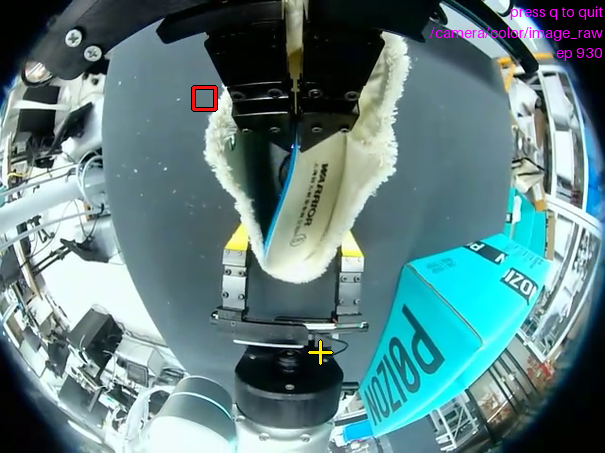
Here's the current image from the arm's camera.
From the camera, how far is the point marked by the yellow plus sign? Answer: 0.131 m.
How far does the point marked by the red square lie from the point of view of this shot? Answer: 0.150 m.
